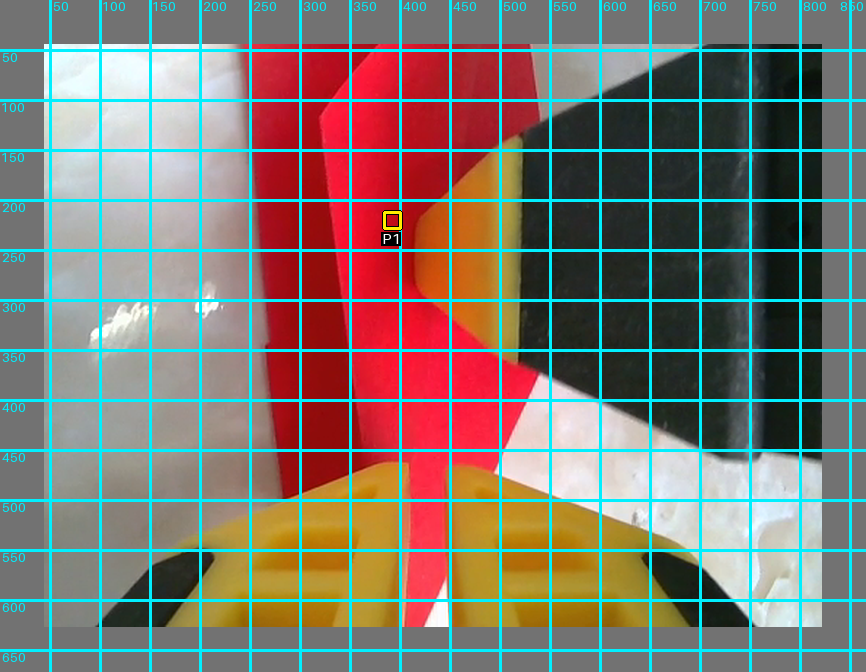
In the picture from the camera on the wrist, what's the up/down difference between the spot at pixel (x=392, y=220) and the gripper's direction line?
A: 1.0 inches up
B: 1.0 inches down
A
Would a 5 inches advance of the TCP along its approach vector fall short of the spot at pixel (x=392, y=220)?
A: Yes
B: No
B
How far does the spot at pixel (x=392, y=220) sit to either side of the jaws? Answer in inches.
0.3 inches to the left
